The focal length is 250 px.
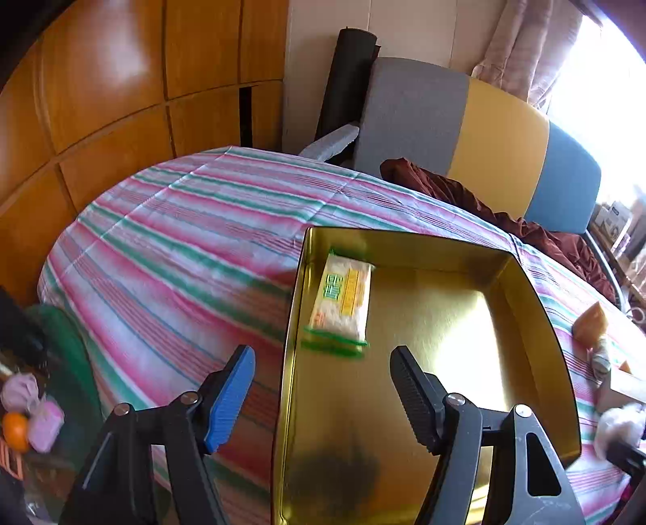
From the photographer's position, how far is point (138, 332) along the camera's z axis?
20.8 centimetres

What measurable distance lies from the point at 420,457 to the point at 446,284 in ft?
0.67

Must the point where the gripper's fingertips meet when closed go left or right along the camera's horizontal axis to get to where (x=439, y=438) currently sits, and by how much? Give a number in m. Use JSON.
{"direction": "right", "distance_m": 0.037}

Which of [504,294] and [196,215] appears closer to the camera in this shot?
[504,294]

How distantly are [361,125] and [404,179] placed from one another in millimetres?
527

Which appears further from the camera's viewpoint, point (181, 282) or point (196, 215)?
point (196, 215)

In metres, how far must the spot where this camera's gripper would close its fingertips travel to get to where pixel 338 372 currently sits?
0.09

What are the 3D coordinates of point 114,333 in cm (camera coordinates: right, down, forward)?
(-22.9, 5.7, 20.0)

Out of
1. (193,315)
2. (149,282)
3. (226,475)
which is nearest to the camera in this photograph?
(226,475)

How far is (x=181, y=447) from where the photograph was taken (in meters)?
0.05

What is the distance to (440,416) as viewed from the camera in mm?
66

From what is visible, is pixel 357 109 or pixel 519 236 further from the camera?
pixel 357 109

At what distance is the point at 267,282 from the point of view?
271 mm

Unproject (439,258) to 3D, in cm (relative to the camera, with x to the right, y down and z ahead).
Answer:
(14.7, -3.0, 28.3)

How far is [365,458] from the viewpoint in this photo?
15.7 cm

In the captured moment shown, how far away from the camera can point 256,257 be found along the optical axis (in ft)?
0.97

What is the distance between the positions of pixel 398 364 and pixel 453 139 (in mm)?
955

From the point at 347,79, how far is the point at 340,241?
952 millimetres

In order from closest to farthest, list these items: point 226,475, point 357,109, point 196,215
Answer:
1. point 226,475
2. point 196,215
3. point 357,109

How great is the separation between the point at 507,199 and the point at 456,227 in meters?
0.67

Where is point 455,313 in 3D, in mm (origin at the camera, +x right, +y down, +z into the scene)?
(154, 36, 255)

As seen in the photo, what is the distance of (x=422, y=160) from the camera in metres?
0.81

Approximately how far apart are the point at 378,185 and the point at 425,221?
4.96 inches

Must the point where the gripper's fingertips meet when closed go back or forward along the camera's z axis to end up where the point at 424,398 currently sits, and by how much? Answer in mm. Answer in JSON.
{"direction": "back", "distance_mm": 55}

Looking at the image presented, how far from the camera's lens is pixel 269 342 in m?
0.22

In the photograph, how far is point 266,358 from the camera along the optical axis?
211 millimetres

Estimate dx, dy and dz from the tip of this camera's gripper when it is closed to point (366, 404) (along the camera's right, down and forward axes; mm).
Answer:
(38, 68, 57)
